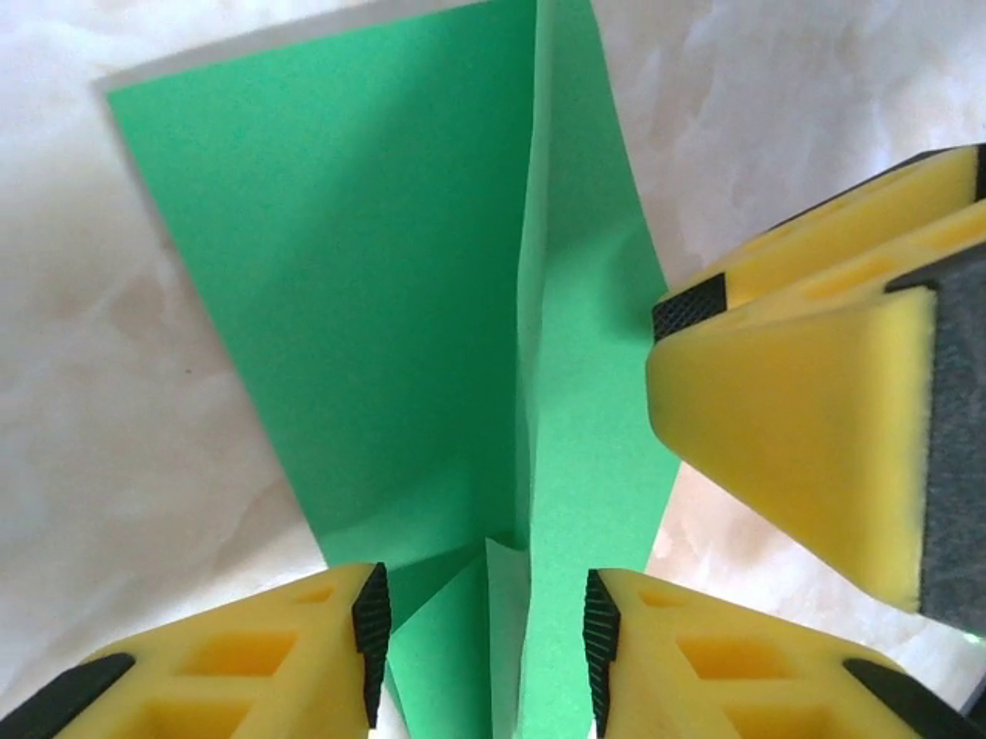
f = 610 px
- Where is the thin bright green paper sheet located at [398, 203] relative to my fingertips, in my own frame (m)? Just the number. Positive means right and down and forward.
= (-0.017, -0.051, 0.044)
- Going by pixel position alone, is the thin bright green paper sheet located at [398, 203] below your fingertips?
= no
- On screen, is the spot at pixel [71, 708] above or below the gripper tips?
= below
